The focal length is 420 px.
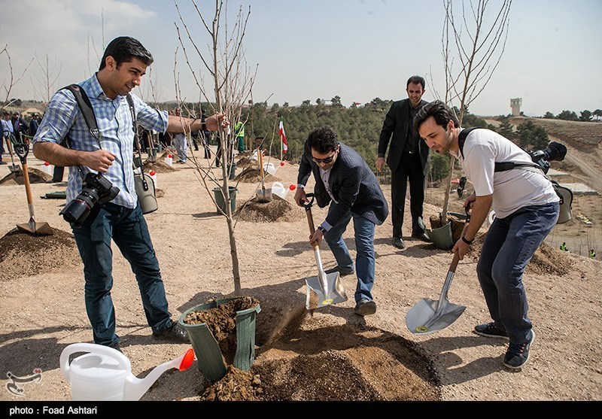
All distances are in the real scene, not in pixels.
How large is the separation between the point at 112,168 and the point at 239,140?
1368 centimetres

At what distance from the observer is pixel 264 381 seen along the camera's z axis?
2334 millimetres

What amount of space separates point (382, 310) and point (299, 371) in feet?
4.54

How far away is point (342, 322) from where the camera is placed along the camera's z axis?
10.8 feet

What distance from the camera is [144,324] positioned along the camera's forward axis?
131 inches

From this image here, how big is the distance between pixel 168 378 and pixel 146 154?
19.5 metres

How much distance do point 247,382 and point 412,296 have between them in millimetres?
2047

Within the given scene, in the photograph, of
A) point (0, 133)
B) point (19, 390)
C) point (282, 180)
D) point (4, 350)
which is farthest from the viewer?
point (0, 133)

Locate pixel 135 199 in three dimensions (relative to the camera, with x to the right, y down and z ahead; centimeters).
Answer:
(-109, -6, 276)

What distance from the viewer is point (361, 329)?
10.4 feet

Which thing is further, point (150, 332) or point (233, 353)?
point (150, 332)

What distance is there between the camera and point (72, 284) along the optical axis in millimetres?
4074

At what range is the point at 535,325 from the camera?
10.8ft

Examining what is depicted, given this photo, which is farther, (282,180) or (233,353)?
(282,180)

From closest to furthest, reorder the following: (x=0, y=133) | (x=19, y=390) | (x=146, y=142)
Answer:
(x=19, y=390)
(x=0, y=133)
(x=146, y=142)

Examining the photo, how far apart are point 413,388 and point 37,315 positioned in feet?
10.0

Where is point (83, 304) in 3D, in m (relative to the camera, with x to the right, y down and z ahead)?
(-1.92, 0.84, 3.68)

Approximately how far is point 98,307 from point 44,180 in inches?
386

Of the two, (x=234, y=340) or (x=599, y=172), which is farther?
(x=599, y=172)

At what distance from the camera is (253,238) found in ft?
18.9

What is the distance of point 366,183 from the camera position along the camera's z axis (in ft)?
11.4

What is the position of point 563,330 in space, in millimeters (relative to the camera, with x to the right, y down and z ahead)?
(2004, 926, 3188)

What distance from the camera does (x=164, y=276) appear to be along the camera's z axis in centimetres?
436
